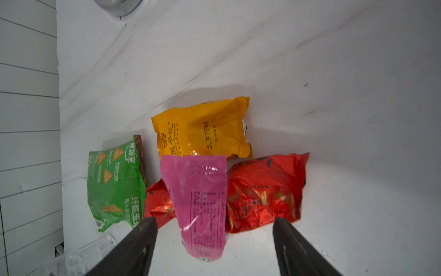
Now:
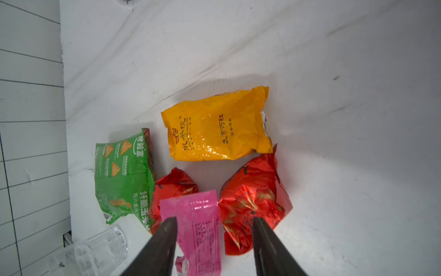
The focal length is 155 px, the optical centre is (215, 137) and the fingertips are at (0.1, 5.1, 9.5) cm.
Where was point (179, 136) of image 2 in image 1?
[167, 140]
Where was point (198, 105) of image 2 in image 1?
[185, 112]
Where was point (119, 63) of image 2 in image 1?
[113, 74]
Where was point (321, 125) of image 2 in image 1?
[295, 128]
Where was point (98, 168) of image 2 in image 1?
[90, 175]
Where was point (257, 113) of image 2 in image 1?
[239, 121]
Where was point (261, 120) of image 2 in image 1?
[242, 128]
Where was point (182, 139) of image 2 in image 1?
[170, 144]
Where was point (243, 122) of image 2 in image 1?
[226, 129]
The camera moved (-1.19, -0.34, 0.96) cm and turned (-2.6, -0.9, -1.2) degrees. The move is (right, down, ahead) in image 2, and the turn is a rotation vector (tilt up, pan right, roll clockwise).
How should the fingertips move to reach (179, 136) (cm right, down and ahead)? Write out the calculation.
Same point in image 1: (167, 140)
Lens distortion: small
Without the rotation = (167, 140) rotated by (2.6, 0.9, 1.2) degrees = (170, 132)
Parallax in x = 170 - 179 = -9 px, too small to triangulate
Depth ≈ 15.2 cm
Right of the camera = (x - centre x) * depth / focal length = (179 - 215) * 15.2 / 155 = -3.5 cm
Down from the camera = (y - centre y) * depth / focal length = (136 - 137) * 15.2 / 155 = -0.1 cm
Offset = (right, down, depth) - fingertips = (-3.5, -0.1, 15.2) - (0.1, 5.1, 9.5) = (-3.6, -5.2, 5.7) cm
Between the fingers? no
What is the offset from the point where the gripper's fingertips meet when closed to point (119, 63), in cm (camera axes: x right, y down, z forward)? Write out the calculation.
Same point in image 1: (113, 74)
Lens distortion: small
Without the rotation = (113, 74) rotated by (2.6, 0.9, 1.2) degrees = (116, 64)
Parallax in x = 116 - 119 = -3 px, too small to triangulate
Depth ≈ 24.5 cm
Right of the camera ≈ -15.3 cm
Down from the camera ≈ -11.0 cm
Offset = (right, down, depth) - fingertips = (-15.3, -11.0, 24.5) - (0.1, 5.1, 9.5) = (-15.4, -16.1, 15.0) cm
Between the fingers? no
